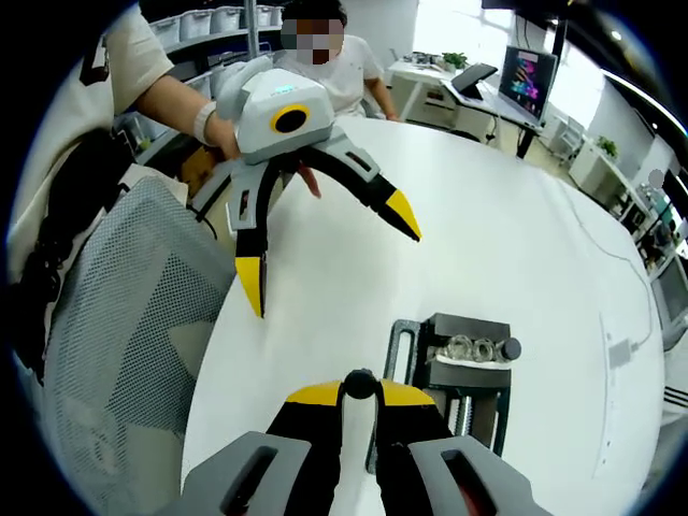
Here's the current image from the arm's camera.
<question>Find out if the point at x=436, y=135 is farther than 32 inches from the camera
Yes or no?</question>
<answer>No.</answer>
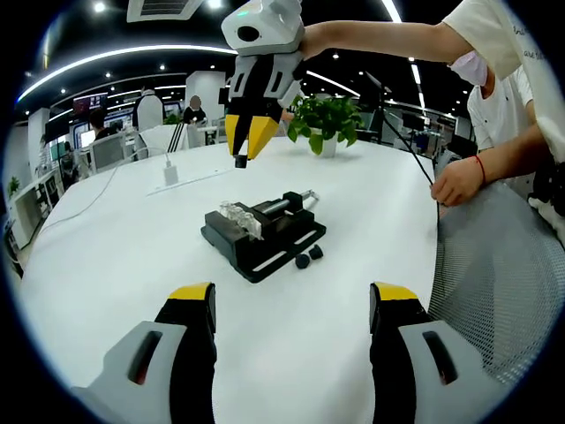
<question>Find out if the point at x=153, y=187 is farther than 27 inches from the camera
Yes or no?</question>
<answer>No.</answer>
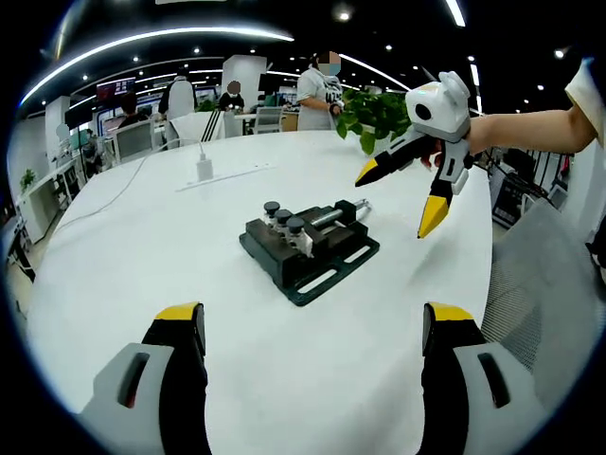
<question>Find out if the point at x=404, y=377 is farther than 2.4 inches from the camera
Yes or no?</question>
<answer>Yes.</answer>
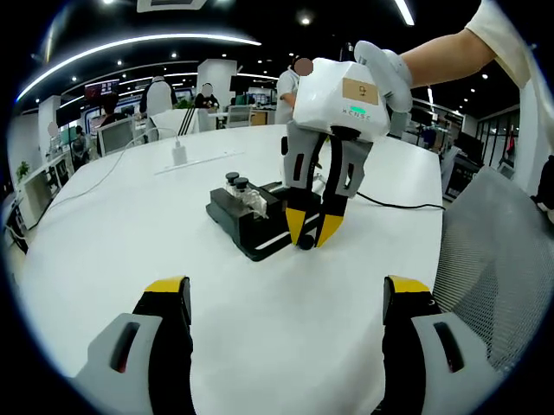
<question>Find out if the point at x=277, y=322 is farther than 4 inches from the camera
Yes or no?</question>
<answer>Yes.</answer>
